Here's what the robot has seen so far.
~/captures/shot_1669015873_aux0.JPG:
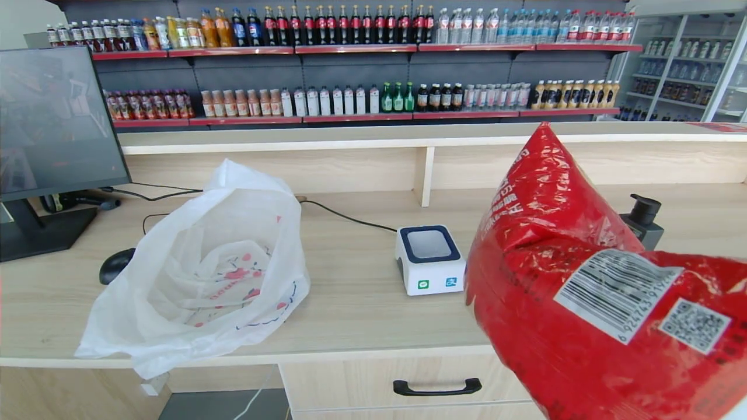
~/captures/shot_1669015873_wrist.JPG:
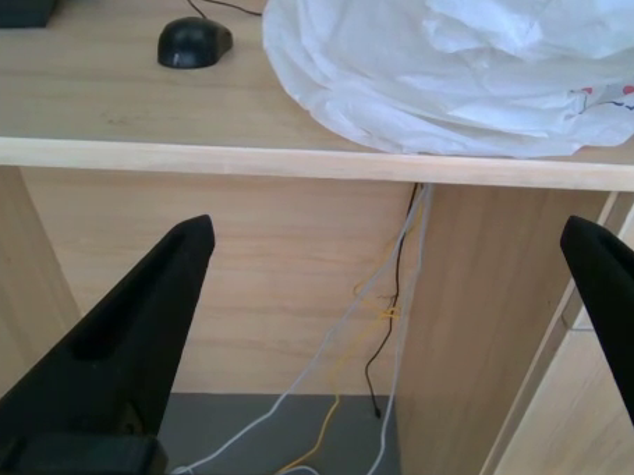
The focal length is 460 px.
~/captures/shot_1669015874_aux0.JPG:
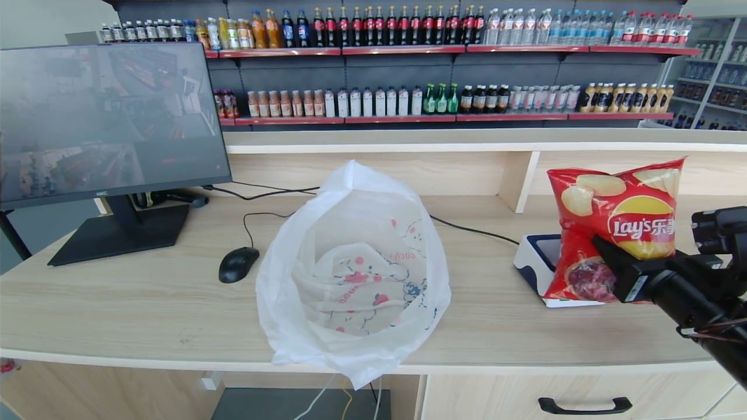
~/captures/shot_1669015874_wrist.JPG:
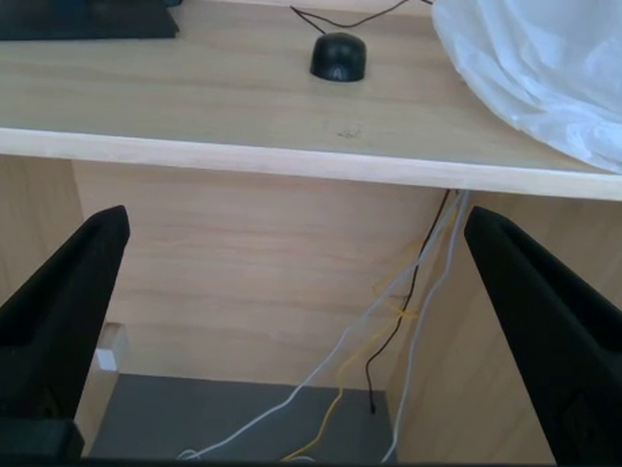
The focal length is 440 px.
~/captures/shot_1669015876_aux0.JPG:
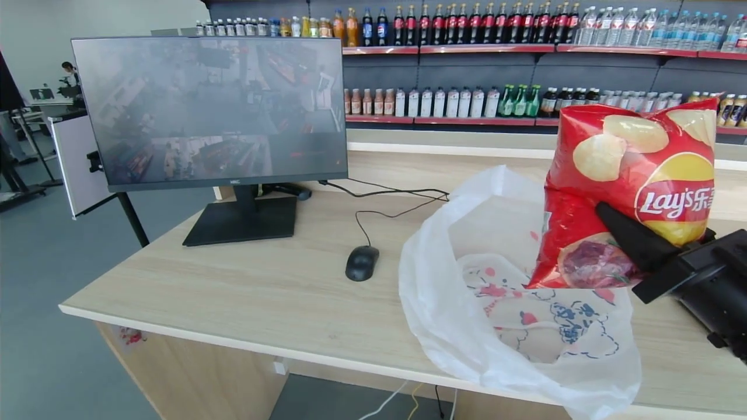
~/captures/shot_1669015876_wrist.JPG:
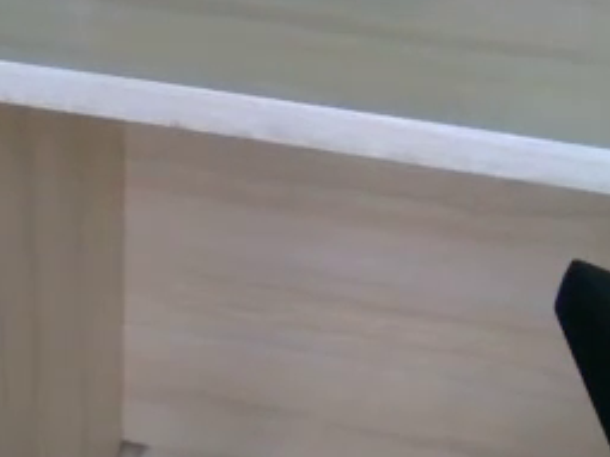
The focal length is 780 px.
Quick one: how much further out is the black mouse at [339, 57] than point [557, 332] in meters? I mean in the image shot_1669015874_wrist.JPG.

0.289

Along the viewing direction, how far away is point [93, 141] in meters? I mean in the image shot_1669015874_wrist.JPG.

0.264

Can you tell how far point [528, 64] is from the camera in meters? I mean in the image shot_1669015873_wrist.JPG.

0.216

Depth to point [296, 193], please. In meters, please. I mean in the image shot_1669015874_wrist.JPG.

0.768

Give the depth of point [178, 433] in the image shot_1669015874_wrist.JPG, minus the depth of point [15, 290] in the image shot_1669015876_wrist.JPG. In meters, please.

0.439

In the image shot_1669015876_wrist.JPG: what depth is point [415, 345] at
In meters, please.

0.862

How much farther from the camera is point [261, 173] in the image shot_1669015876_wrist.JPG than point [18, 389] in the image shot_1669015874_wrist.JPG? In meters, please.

0.701

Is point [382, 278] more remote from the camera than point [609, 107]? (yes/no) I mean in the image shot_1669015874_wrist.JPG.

yes

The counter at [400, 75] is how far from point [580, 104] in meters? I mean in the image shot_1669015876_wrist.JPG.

0.073

